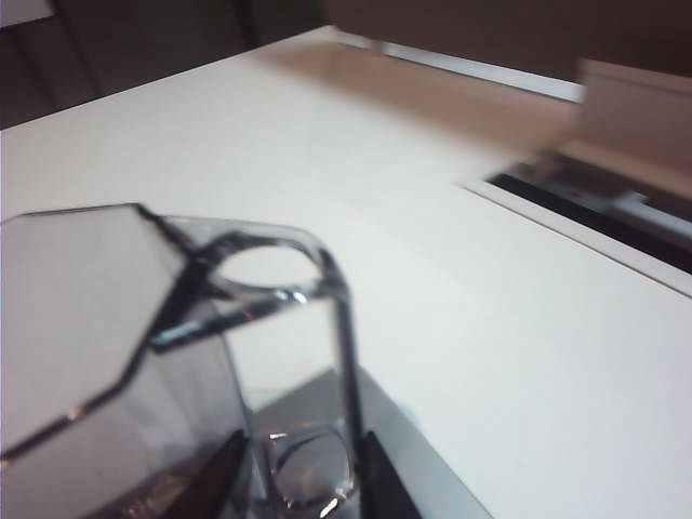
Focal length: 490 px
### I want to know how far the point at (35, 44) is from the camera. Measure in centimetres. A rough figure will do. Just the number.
165

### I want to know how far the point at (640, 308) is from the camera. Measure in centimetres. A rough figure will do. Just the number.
23

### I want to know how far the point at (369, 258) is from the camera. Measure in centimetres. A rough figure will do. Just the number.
29

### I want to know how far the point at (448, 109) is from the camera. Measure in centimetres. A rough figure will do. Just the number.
45

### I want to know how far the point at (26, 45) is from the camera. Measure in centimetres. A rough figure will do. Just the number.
163

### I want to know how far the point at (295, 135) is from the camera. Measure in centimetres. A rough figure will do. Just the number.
45

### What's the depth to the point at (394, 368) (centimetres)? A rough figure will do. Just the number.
22

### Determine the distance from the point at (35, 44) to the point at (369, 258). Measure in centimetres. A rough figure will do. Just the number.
188

